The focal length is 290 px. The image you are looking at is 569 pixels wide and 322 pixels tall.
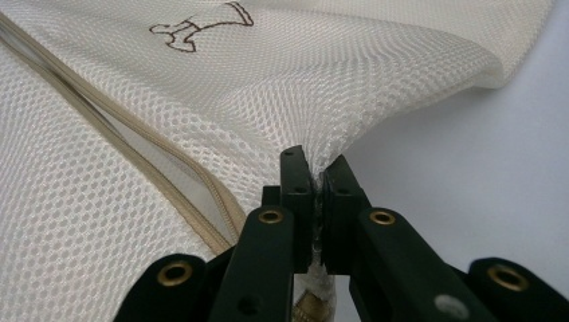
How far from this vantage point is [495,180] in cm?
17.5

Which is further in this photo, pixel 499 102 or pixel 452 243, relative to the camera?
pixel 499 102

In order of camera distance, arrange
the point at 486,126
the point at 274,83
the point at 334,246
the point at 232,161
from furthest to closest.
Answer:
the point at 486,126
the point at 274,83
the point at 232,161
the point at 334,246

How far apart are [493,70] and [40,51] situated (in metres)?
0.28

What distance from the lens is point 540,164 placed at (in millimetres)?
176

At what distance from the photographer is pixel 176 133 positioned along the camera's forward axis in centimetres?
13.6

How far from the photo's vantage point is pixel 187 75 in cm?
18.8

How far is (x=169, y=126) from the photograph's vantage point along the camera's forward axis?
0.454 ft

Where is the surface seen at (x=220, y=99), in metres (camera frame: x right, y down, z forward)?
(-0.036, -0.035, 0.167)

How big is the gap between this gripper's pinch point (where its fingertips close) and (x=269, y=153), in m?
0.02

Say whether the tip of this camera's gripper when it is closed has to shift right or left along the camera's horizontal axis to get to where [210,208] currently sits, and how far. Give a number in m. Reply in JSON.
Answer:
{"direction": "left", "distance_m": 0.041}

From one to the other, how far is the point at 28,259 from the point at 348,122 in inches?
5.79

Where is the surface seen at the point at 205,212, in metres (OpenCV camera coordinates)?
(-0.034, 0.023, 0.127)

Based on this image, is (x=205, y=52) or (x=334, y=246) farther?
(x=205, y=52)

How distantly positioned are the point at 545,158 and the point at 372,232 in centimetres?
18.0

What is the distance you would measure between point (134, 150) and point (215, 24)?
13.0 cm

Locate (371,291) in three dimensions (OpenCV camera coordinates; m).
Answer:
(0.020, 0.030, 0.066)

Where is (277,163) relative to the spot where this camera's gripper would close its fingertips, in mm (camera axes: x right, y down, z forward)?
(-12, -6, 1)

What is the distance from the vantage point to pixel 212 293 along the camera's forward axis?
0.198 ft

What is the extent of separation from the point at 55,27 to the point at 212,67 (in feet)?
0.37

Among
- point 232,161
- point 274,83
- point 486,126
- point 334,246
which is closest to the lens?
point 334,246

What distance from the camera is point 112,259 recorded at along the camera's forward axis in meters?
0.12

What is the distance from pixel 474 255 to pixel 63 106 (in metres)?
0.25

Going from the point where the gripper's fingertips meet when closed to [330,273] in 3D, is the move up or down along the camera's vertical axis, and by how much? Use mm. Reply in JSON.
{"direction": "down", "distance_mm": 25}

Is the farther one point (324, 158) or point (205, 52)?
point (205, 52)

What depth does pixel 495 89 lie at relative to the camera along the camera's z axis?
208 mm

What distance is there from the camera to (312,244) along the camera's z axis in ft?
0.27
